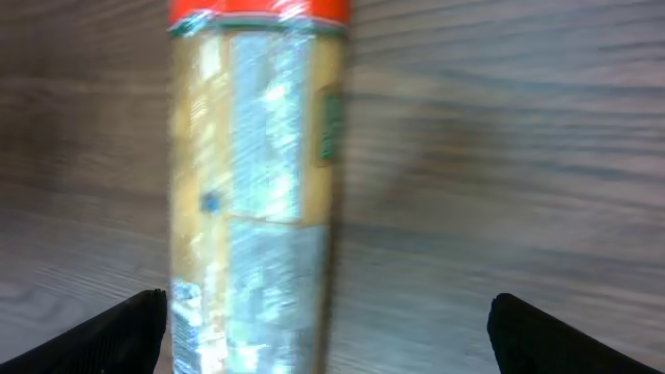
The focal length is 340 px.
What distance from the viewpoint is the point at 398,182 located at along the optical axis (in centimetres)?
15.6

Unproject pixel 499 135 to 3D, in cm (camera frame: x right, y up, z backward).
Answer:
(7.1, 2.1, -13.9)

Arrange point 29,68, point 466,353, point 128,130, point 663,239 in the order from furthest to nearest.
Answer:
1. point 29,68
2. point 128,130
3. point 466,353
4. point 663,239

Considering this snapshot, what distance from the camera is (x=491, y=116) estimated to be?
0.458ft

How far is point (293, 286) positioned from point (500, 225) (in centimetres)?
9.5

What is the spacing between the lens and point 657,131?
0.399 feet

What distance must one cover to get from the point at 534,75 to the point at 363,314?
13.2 centimetres

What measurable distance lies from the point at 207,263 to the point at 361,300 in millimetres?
77

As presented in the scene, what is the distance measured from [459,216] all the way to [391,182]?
0.03 metres

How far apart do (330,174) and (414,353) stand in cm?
9.7

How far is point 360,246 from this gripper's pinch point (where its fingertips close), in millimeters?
73

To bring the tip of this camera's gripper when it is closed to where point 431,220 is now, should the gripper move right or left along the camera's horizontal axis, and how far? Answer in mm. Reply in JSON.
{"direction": "right", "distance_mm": 47}

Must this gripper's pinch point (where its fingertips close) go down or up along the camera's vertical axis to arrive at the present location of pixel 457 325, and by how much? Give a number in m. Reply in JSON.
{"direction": "down", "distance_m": 0.030}

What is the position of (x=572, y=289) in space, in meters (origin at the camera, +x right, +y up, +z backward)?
(0.099, -0.042, -0.137)

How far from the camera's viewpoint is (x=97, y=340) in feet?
0.22

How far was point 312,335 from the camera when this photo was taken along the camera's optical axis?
165mm

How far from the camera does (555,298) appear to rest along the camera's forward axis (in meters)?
0.14

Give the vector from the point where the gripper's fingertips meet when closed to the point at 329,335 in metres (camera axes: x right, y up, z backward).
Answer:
(0.000, -0.044, -0.083)

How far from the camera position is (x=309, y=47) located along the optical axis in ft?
0.45

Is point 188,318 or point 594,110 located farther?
point 188,318

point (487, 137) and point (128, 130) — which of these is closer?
point (487, 137)

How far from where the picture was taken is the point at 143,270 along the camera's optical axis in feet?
0.72

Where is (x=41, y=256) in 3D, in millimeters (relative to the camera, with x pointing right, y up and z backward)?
(-219, -54, -254)

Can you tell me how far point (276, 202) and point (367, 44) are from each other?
82mm

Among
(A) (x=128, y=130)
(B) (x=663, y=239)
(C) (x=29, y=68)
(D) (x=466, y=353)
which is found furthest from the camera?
(C) (x=29, y=68)

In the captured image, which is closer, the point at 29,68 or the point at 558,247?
the point at 558,247

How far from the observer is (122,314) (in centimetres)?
7.7
